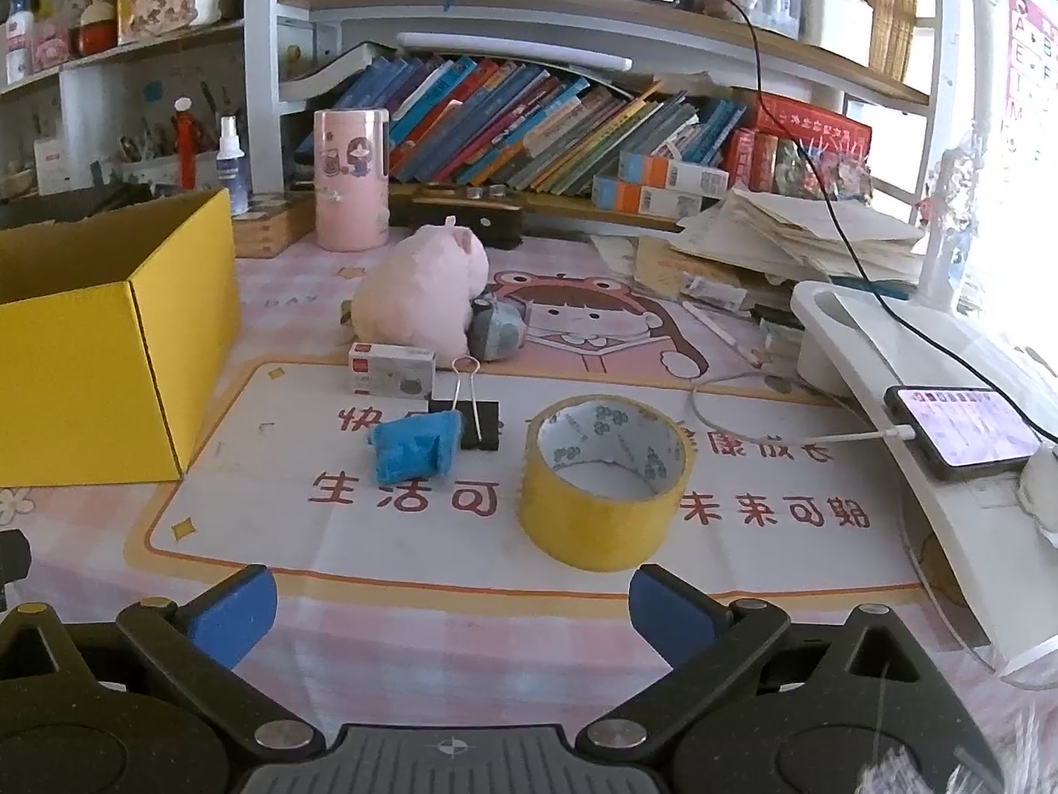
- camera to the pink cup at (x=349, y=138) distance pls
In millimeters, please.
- 539 mm.
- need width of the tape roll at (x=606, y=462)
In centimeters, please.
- 7.5 cm.
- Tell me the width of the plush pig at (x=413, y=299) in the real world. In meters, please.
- 0.070 m.
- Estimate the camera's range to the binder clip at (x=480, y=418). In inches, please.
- 12.8 in.
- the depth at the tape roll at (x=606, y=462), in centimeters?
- 32.0 cm.
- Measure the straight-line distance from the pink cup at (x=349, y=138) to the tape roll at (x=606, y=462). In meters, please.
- 0.443 m.
